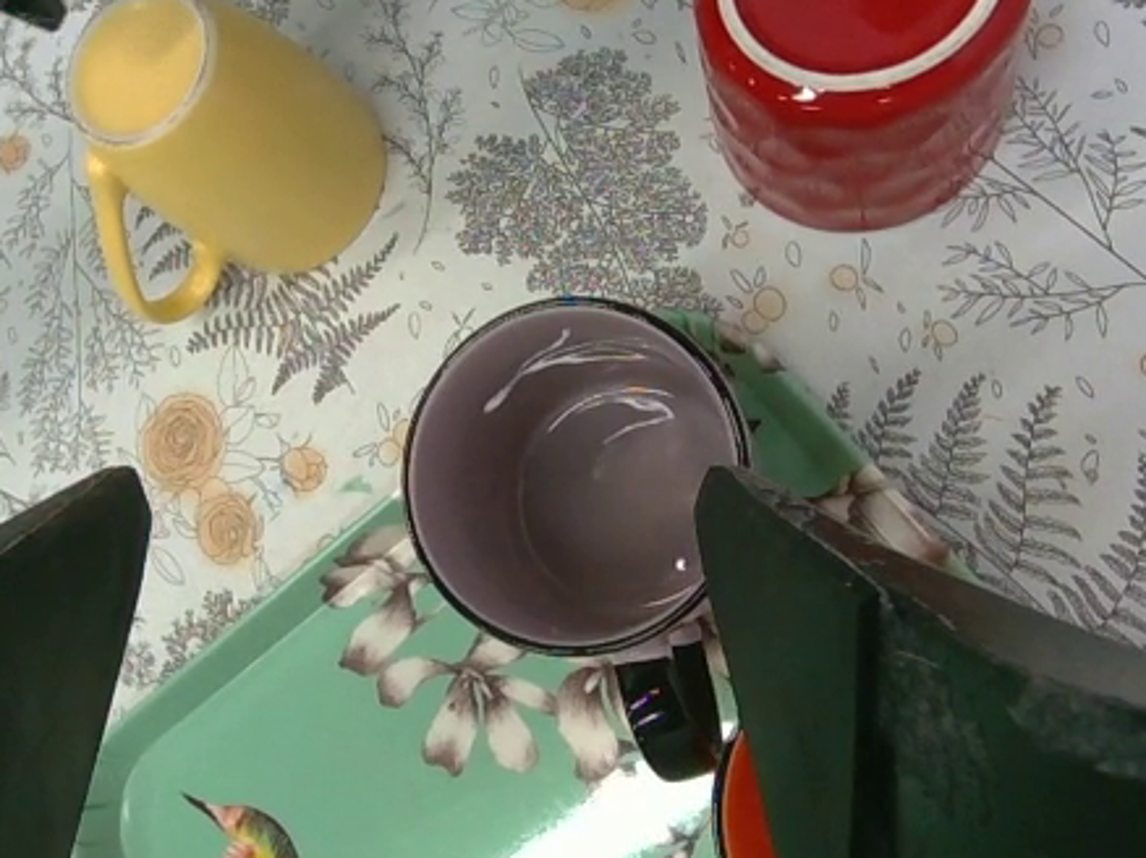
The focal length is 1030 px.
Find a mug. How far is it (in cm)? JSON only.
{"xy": [215, 124], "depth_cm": 31.9}
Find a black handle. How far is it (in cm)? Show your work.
Pixel: (668, 694)
Edges: (659, 660), (690, 777)
Size in pixels = √((690 − 659)² + (777 − 660)²) = 121 px
Physical size ≈ 2.9 cm
Depth = focal length × physical size ÷ size in pixels = 1030 × 2.9 ÷ 121 = 24.7 cm
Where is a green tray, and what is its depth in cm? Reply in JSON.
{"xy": [453, 804], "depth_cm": 33.6}
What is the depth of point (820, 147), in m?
0.274
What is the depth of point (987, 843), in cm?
7.2
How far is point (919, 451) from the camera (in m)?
0.308
